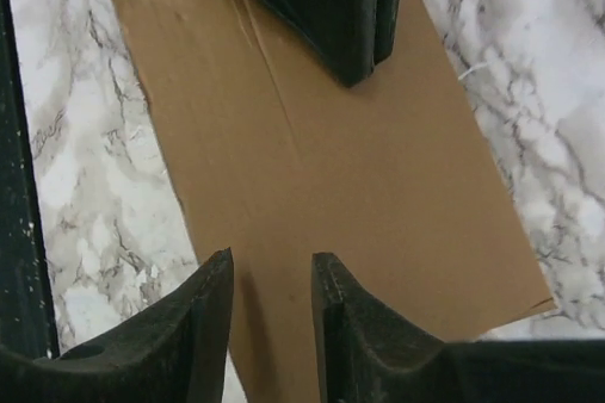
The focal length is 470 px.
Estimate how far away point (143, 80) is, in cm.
17.4
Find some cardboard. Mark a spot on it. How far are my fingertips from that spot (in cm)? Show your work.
Where the fingertips would meet: at (271, 260), depth ≈ 14.9 cm
Cardboard: at (292, 165), depth ≈ 17.7 cm
Ahead = object depth - fingertip depth = 17.7 - 14.9 = 2.8 cm
Right of the fingertips ≈ 0.7 cm
Down from the fingertips ≈ -3.2 cm
Straight-line distance = √(ahead² + right² + down²) = √(2.8² + 0.7² + (-3.2)²) = 4.3 cm
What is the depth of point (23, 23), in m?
0.345
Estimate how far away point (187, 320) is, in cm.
9.2
